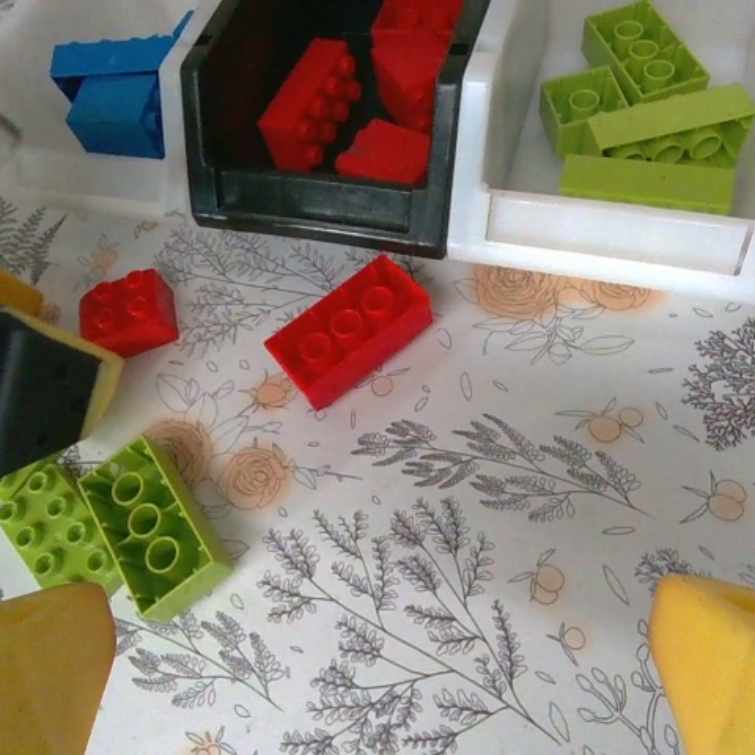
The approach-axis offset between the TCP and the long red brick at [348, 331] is 6.6 inches.
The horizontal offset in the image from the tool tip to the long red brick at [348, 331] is 0.4 inches left.
